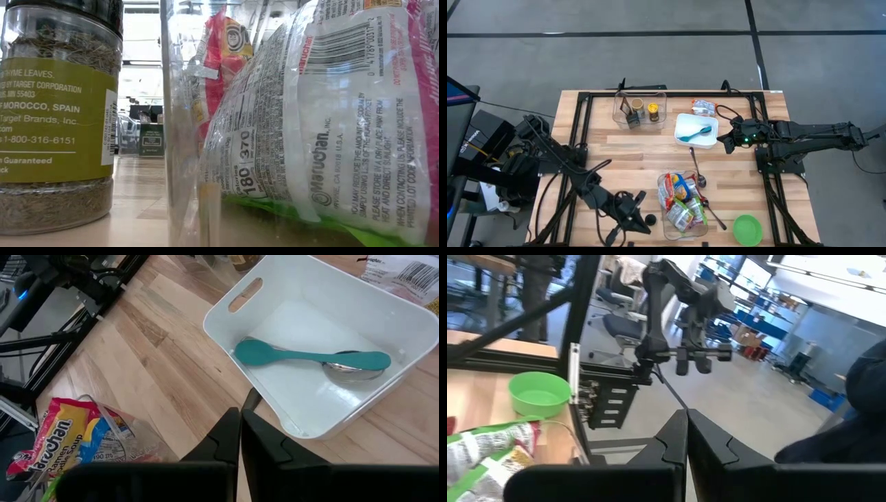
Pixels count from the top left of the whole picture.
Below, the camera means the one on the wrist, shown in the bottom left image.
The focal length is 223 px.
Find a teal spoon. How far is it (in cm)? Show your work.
Pixel: (303, 356)
Opposite edges: (234, 352), (389, 357)
Span in the image = sqrt((389 - 234)^2 + (357 - 352)^2) = 155 px
Actual span: about 17.7 cm
Distance from the camera = focal length * actual span / span in the image = 223 * 17.7 / 155 = 25.5 cm
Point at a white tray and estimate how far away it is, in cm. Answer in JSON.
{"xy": [295, 323], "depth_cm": 30.6}
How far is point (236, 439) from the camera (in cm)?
7.1
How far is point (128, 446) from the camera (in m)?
0.298
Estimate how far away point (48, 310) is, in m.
0.921
